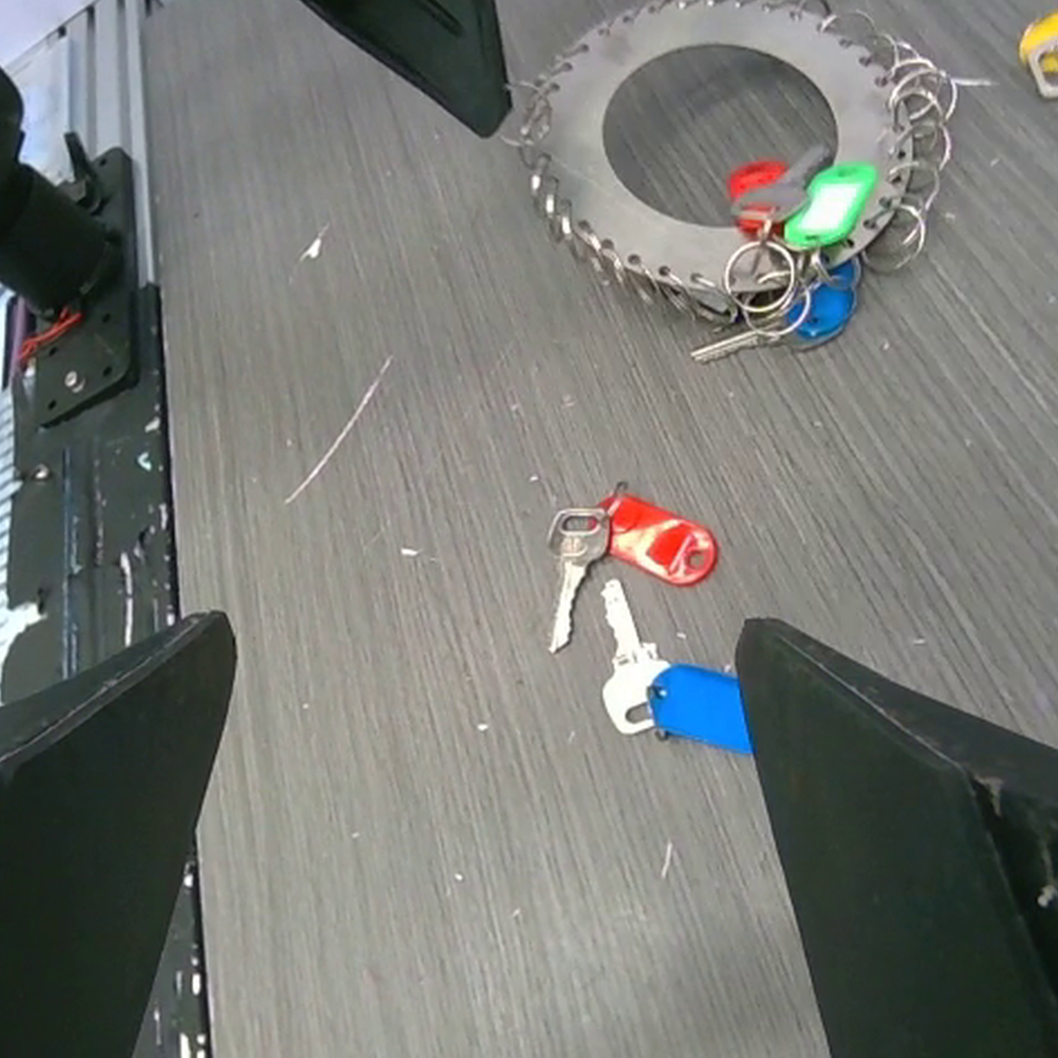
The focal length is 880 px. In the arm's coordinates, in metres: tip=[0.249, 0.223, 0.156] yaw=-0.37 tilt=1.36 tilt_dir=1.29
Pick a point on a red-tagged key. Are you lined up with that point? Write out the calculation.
Red-tagged key: at (664, 543)
Where the gripper would land if lowered vertically: (675, 785)
Error right in the image ≈ 0.005 m
Error up in the image ≈ 0.079 m
Image right, in the arm's axes = (cos(yaw), sin(yaw)) = (cos(-0.37), sin(-0.37)) = (0.932, -0.362)
Image up, in the arm's axes = (-sin(yaw), cos(yaw)) = (0.362, 0.932)
Move = error right × image right + error up × image up = 0.005 × (0.932, -0.362) + 0.079 × (0.362, 0.932) = (0.033, 0.072) m
New position = tip + move = (0.249, 0.223) + (0.033, 0.072) = (0.282, 0.295) m
Distance to move = √(0.033² + 0.072²) = 0.079 m
Lined up (within 0.02 m)? 0.079 ≥ 0.02, so no
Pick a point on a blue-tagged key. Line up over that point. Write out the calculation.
Blue-tagged key: at (698, 704)
Where the gripper would land if lowered vertically: (675, 785)
Error right in the image ≈ 0.010 m
Error up in the image ≈ 0.023 m
Image right, in the arm's axes = (cos(yaw), sin(yaw)) = (cos(-0.37), sin(-0.37)) = (0.932, -0.362)
Image up, in the arm's axes = (-sin(yaw), cos(yaw)) = (0.362, 0.932)
Move = error right × image right + error up × image up = 0.010 × (0.932, -0.362) + 0.023 × (0.362, 0.932) = (0.018, 0.018) m
New position = tip + move = (0.249, 0.223) + (0.018, 0.018) = (0.267, 0.241) m
Distance to move = √(0.018² + 0.018²) = 0.025 m
Lined up before the move (within 0.02 m)? 0.025 ≥ 0.02, so no
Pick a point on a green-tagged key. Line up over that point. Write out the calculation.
Green-tagged key: at (828, 218)
Where the gripper would land if lowered vertically: (675, 785)
Error right in the image ≈ 0.076 m
Error up in the image ≈ 0.175 m
Image right, in the arm's axes = (cos(yaw), sin(yaw)) = (cos(-0.37), sin(-0.37)) = (0.932, -0.362)
Image up, in the arm's axes = (-sin(yaw), cos(yaw)) = (0.362, 0.932)
Move = error right × image right + error up × image up = 0.076 × (0.932, -0.362) + 0.175 × (0.362, 0.932) = (0.134, 0.136) m
New position = tip + move = (0.249, 0.223) + (0.134, 0.136) = (0.383, 0.359) m
Distance to move = √(0.134² + 0.136²) = 0.191 m
Lined up before the move (within 0.02 m)? 0.191 ≥ 0.02, so no
